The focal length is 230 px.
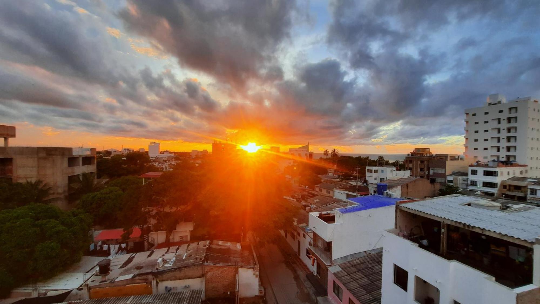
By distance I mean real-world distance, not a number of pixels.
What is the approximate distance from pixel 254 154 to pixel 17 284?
21.2 metres

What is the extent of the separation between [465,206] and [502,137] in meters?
47.6

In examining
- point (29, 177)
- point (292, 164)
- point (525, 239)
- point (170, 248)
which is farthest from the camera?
point (292, 164)

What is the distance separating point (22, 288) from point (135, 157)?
33036mm

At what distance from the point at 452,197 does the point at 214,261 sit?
11108 mm

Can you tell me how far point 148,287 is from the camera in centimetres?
1074

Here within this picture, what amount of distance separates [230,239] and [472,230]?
589 inches

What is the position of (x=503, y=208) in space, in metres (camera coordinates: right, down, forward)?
(6.59, 1.60, 6.36)

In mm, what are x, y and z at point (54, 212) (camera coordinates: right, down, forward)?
(-12382, 3458, 12938)

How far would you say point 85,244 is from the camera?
40.1ft

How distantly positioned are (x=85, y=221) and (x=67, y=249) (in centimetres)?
233

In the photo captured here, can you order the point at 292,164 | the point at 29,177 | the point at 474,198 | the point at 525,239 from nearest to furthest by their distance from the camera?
the point at 525,239 → the point at 474,198 → the point at 29,177 → the point at 292,164

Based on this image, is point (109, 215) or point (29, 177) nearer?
point (109, 215)

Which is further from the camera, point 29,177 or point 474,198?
point 29,177

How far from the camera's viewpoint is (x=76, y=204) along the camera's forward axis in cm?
2056

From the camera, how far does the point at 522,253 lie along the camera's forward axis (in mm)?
5051

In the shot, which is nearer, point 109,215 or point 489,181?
point 109,215

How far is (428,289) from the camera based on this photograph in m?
6.06

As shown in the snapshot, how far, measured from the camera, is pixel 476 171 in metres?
30.6

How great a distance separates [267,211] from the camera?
49.7 feet

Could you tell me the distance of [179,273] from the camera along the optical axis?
1110cm

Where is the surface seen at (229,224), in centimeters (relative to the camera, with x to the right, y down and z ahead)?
(-289, 521, 1623)

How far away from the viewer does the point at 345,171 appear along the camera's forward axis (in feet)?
196
